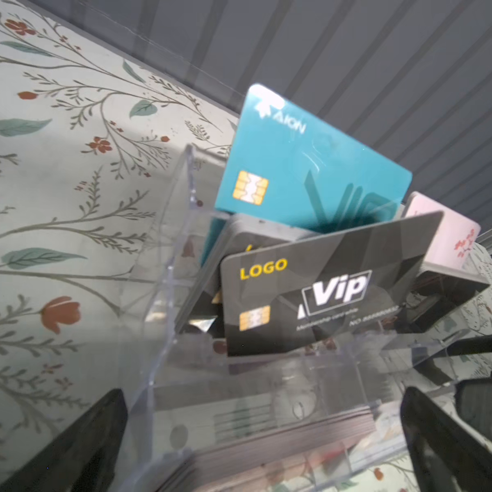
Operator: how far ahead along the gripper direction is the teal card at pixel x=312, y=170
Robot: 4.3 cm
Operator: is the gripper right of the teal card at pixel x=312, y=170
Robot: no
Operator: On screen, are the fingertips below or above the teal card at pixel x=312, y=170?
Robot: below
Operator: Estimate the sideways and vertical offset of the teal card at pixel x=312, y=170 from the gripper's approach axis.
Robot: right 2.0 cm and up 6.5 cm
